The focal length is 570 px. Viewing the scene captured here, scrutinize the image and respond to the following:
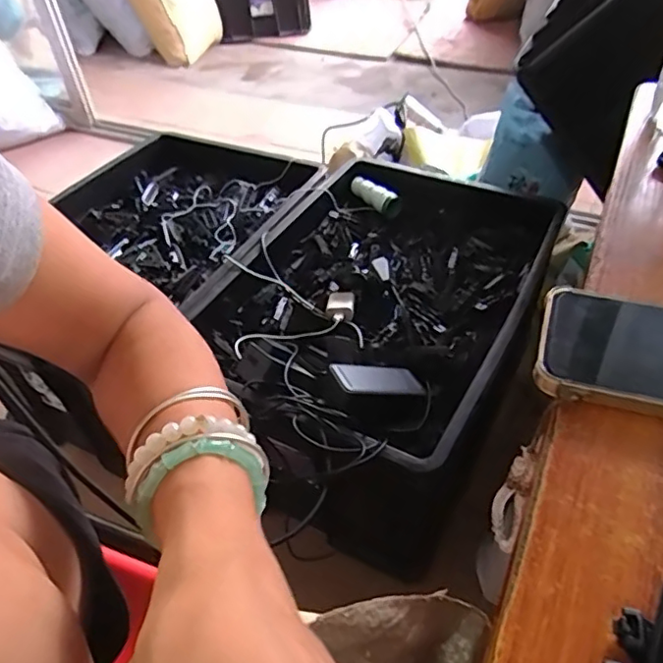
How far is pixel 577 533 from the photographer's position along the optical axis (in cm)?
24.6

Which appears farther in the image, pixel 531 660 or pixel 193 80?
pixel 193 80

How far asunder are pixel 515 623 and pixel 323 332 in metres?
0.631

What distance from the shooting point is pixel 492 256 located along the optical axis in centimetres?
95.2

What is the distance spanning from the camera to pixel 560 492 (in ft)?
0.853

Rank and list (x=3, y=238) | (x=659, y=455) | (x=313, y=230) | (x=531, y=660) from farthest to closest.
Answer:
(x=313, y=230) > (x=659, y=455) > (x=3, y=238) > (x=531, y=660)

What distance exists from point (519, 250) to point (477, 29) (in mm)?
1931

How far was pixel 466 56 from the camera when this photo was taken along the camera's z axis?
93.56 inches

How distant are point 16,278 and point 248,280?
2.175ft

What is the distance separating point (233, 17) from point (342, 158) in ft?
5.231

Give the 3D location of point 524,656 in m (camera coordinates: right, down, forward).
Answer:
(0.075, 0.126, 0.210)

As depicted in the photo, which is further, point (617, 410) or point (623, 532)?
point (617, 410)

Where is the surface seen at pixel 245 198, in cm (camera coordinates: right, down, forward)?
(-16.3, -25.0, 110.1)

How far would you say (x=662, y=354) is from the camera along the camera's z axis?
0.299 meters

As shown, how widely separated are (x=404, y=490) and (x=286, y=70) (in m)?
1.959

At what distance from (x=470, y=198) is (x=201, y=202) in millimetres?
499

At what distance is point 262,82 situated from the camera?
7.475ft

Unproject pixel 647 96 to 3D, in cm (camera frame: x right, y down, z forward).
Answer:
(33.1, -24.4, 59.9)

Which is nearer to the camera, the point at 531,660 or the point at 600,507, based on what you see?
the point at 531,660

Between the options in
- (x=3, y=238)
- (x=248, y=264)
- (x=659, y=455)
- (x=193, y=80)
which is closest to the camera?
(x=3, y=238)

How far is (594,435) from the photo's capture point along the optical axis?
282 mm

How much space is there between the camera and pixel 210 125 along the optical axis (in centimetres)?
212.5

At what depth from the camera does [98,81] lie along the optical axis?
7.331 ft
